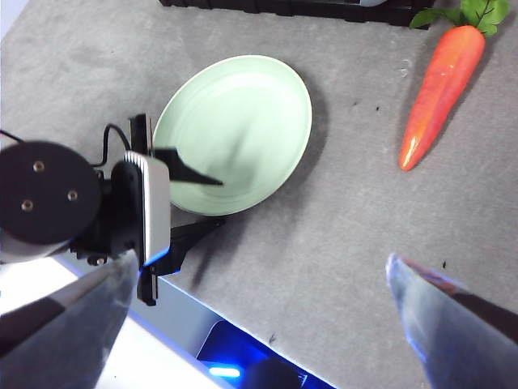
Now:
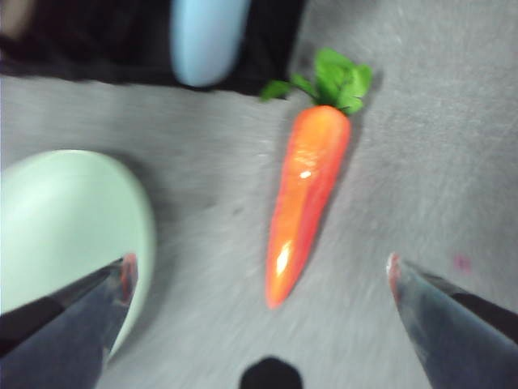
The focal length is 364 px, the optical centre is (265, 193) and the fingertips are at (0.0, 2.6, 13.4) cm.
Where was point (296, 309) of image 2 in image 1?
[420, 175]
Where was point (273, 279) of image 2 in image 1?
[407, 150]
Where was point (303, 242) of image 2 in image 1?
[434, 127]
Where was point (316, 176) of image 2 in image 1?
[452, 77]
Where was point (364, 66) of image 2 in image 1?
[503, 1]
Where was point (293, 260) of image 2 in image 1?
[424, 139]
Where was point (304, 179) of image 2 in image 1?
[443, 77]
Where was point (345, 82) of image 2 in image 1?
[485, 12]
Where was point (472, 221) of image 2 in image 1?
out of view
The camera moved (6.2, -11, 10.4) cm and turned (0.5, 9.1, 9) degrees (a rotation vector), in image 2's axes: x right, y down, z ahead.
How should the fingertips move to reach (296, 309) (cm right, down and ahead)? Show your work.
Match in image 1: (420, 175)
Lens distortion: small
With the camera's turn undone = (420, 175) rotated by (-0.5, -9.1, -9) degrees = (352, 161)
Parallax in y = 161 - 309 = -148 px
Pixels from centre = 161 - 193 = -32 px
Depth = (focal length × move down - pixels from centre × move ahead) / parallax = (364 × (-11) - (-32) × 10.4) / (-148) = (-4004 - (-332.8)) / (-148) = -3671.2 / (-148) = 24.8 cm
Right of the camera = (x - centre x) × depth / focal length = (296 - 265) × 24.8 / 364 = 2.1 cm
Down from the camera = (y - centre y) × depth / focal length = (309 - 193) × 24.8 / 364 = 7.9 cm
Offset = (right, down, depth) - fingertips = (2.1, 7.9, 24.8) - (0.0, 2.6, 13.4) = (2.1, 5.3, 11.4) cm
If I closed now, would that point be between the fingertips? no
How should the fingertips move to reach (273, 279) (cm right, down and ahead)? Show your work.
Match in image 1: (407, 150)
Lens distortion: small
With the camera's turn undone = (407, 150) rotated by (-0.5, -9.1, -9) degrees = (336, 139)
Parallax in y = 139 - 279 = -140 px
Pixels from centre = 139 - 193 = -54 px
Depth = (focal length × move down - pixels from centre × move ahead) / parallax = (364 × (-11) - (-54) × 10.4) / (-140) = (-4004 - (-561.6)) / (-140) = -3442.4 / (-140) = 24.6 cm
Right of the camera = (x - centre x) × depth / focal length = (273 - 265) × 24.6 / 364 = 0.5 cm
Down from the camera = (y - centre y) × depth / focal length = (279 - 193) × 24.6 / 364 = 5.8 cm
Offset = (right, down, depth) - fingertips = (0.5, 5.8, 24.6) - (0.0, 2.6, 13.4) = (0.5, 3.2, 11.2) cm
If I closed now, would that point be between the fingertips? no
